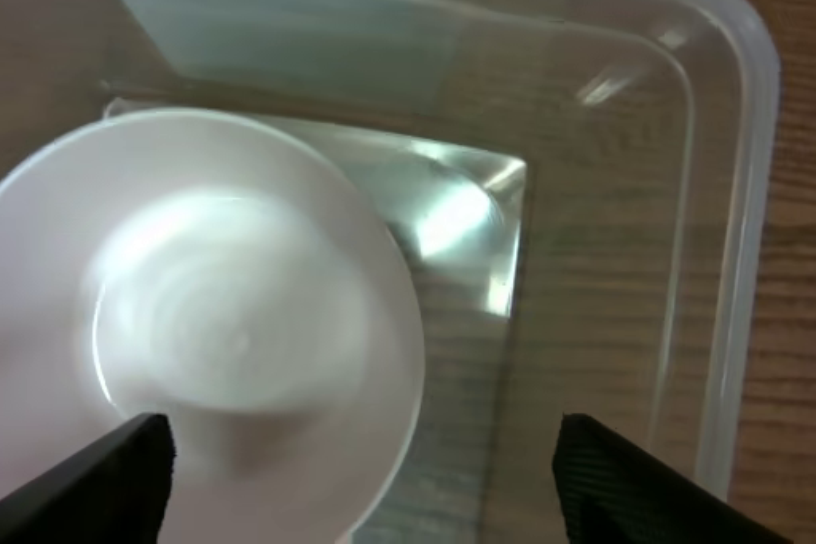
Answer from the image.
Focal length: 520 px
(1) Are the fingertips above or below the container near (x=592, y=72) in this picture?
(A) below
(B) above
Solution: A
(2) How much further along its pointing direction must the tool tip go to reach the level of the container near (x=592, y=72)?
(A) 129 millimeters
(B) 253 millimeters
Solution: A
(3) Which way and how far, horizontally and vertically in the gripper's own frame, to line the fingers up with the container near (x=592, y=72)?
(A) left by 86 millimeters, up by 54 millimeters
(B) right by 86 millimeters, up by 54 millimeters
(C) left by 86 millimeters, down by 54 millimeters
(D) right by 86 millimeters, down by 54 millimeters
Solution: B
